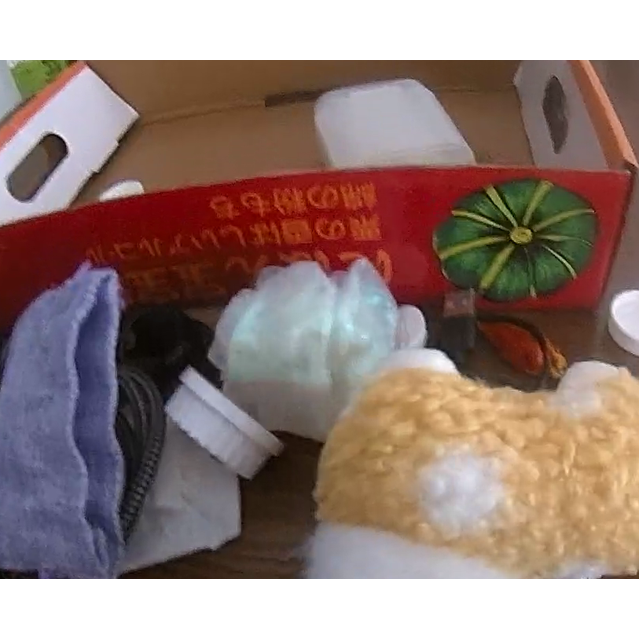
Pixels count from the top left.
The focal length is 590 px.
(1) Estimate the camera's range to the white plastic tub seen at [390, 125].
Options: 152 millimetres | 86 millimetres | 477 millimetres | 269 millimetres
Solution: 269 millimetres
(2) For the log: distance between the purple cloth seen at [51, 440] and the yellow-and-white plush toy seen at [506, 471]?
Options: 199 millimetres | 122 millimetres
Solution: 122 millimetres
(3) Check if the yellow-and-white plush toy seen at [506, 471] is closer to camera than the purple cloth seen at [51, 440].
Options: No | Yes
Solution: Yes
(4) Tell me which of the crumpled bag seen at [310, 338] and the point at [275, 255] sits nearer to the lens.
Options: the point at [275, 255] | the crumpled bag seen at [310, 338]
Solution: the crumpled bag seen at [310, 338]
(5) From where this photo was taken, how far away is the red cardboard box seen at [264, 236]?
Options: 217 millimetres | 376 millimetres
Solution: 217 millimetres
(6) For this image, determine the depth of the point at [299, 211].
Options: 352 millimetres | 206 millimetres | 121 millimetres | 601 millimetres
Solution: 206 millimetres
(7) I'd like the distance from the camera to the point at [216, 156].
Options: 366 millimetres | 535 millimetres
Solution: 366 millimetres
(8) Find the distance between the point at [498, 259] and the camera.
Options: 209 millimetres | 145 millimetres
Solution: 209 millimetres
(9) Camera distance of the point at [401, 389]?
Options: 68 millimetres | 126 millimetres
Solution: 126 millimetres
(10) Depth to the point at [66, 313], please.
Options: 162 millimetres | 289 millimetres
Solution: 162 millimetres
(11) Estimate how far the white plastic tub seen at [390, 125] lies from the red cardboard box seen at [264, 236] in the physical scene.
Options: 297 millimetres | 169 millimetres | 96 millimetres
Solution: 96 millimetres
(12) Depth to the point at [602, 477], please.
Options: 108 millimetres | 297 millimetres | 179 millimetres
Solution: 108 millimetres
